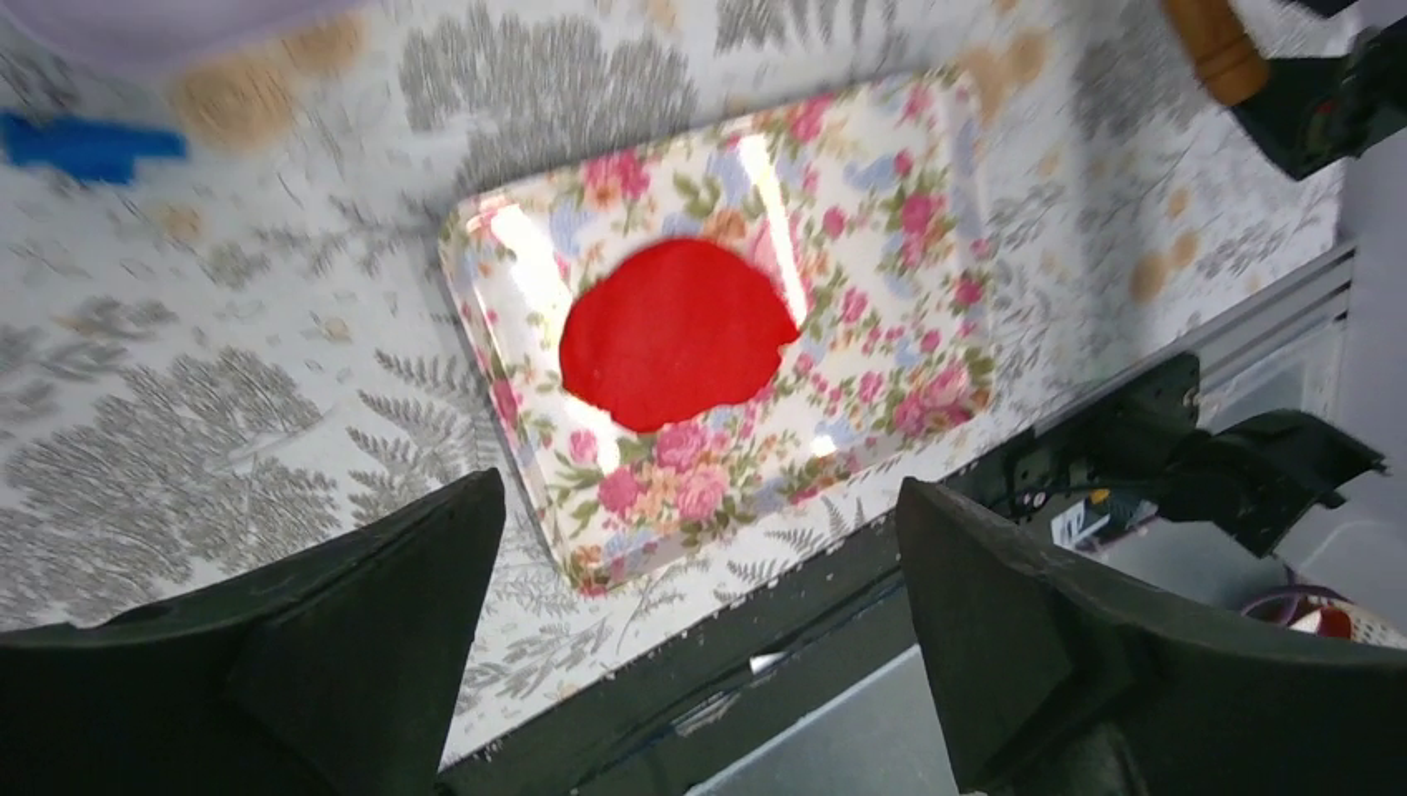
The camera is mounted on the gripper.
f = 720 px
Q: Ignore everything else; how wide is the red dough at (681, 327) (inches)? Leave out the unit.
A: 4.3
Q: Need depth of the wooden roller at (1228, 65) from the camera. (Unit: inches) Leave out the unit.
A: 14.9
